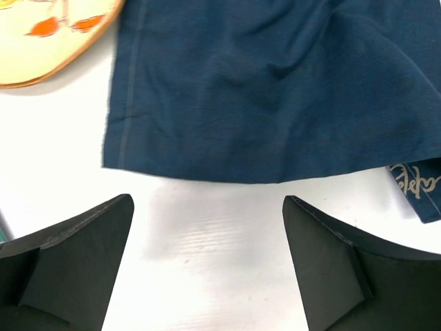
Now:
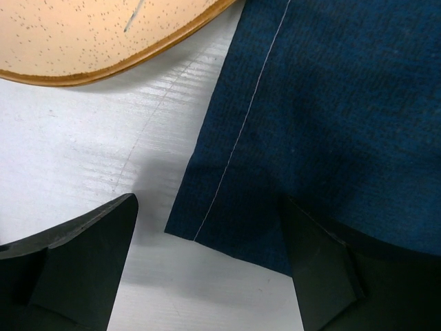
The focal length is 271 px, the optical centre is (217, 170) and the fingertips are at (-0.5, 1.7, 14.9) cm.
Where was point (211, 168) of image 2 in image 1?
[118, 119]
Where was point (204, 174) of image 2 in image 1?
[115, 124]
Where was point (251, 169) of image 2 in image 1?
[142, 115]
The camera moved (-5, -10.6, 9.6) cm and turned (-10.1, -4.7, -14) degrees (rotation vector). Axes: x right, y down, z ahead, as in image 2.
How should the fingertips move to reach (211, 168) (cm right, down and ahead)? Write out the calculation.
Same point in image 1: (118, 119)
Lens distortion: small
With the camera's turn undone = (118, 119) rotated by (10.1, 4.7, 14) degrees = (159, 49)
Parallax in y = 49 - 168 = -119 px
Pixels from centre = 49 - 170 = -121 px
Depth = (focal length * move down - pixels from centre * move ahead) / parallax = (271 * (-10.6) - (-121) * 9.6) / (-119) = (-2872.6 - (-1161.6)) / (-119) = -1711 / (-119) = 14.4 cm
Right of the camera = (x - centre x) * depth / focal length = (211 - 217) * 14.4 / 271 = -0.3 cm
Down from the camera = (y - centre y) * depth / focal length = (168 - 170) * 14.4 / 271 = -0.1 cm
Offset = (right, down, depth) - fingertips = (-0.3, -0.1, 14.4) - (-0.5, 1.7, 14.9) = (0.2, -1.8, -0.5) cm
Would closing now pinch that exact spot? maybe
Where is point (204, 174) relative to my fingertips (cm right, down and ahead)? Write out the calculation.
Same point in image 1: (115, 124)
Lens distortion: small
With the camera's turn undone = (115, 124) rotated by (10.1, 4.7, 14) degrees = (155, 53)
Parallax in y = 53 - 174 = -121 px
Pixels from centre = 53 - 170 = -117 px
Depth = (focal length * move down - pixels from centre * move ahead) / parallax = (271 * (-10.6) - (-117) * 9.6) / (-121) = (-2872.6 - (-1123.2)) / (-121) = -1749.4 / (-121) = 14.5 cm
Right of the camera = (x - centre x) * depth / focal length = (204 - 217) * 14.5 / 271 = -0.7 cm
Down from the camera = (y - centre y) * depth / focal length = (174 - 170) * 14.5 / 271 = 0.2 cm
Offset = (right, down, depth) - fingertips = (-0.7, 0.2, 14.5) - (-0.5, 1.7, 14.9) = (-0.2, -1.5, -0.4) cm
Would closing now pinch that exact spot? maybe
